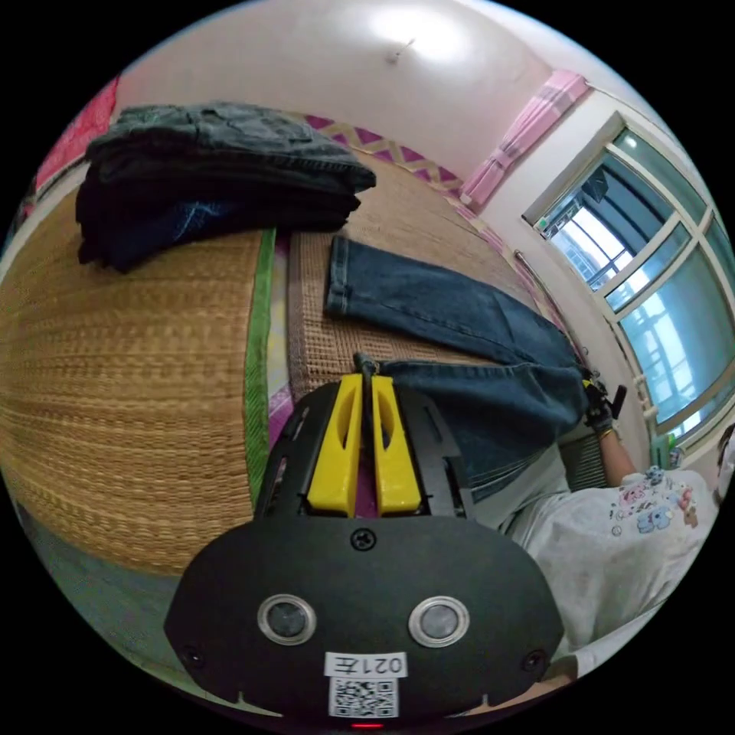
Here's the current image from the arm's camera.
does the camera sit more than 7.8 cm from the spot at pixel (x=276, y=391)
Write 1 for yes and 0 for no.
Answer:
1
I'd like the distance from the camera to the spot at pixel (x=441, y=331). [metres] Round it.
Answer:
Roughly 0.29 m.
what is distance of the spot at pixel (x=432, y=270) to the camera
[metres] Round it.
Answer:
Roughly 0.37 m.
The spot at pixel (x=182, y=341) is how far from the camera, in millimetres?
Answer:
Roughly 131 mm.
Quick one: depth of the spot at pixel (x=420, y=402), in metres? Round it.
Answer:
Roughly 0.10 m.
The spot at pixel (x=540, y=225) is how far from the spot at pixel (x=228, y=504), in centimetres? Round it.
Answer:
Roughly 215 cm.
